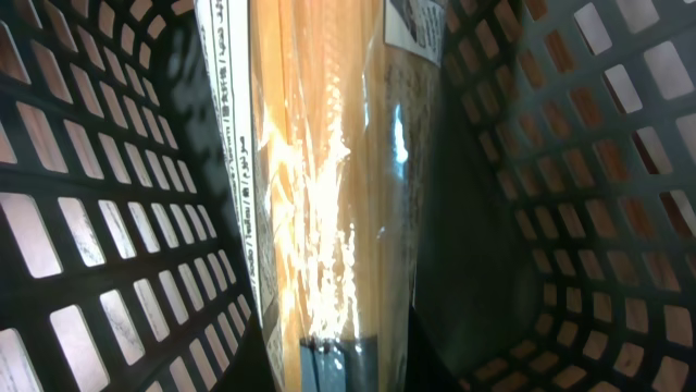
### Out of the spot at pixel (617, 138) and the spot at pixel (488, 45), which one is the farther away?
The spot at pixel (488, 45).

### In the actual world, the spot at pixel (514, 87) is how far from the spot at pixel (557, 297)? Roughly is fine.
165 mm.

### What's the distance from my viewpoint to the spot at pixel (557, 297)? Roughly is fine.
273 mm.

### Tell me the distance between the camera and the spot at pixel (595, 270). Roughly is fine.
231 mm.

